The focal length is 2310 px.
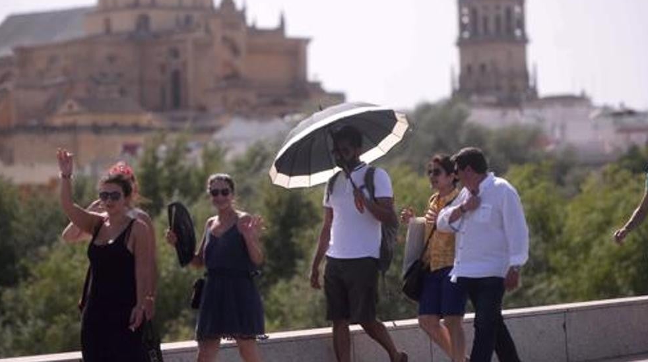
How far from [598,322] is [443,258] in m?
2.62

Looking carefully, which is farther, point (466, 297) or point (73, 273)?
point (73, 273)

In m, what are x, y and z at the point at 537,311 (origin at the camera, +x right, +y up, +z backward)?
(1.58, -0.97, -17.08)

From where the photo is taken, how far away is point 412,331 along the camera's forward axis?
1624 cm

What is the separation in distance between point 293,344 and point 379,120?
1.70 metres

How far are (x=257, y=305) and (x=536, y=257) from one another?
179 feet

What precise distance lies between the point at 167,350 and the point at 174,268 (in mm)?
48298

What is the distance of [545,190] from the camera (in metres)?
79.9

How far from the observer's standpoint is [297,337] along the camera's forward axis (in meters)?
15.5

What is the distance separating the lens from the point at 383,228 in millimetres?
15317

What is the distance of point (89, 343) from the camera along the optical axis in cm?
1313

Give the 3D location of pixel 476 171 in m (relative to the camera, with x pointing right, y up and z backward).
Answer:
(0.96, 0.06, -14.55)

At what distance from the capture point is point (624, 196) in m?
75.5

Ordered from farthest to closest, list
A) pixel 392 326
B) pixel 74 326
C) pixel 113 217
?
pixel 74 326, pixel 392 326, pixel 113 217

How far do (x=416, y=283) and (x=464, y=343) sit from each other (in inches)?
31.4

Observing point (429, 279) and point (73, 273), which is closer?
point (429, 279)

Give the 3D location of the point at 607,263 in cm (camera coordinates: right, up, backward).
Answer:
(763, -222, -6219)

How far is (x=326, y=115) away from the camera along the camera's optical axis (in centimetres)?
1551

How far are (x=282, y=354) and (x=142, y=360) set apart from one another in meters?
2.29

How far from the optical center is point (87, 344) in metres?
13.1

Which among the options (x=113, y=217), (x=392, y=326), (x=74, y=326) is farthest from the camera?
(x=74, y=326)

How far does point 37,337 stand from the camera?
6023 centimetres
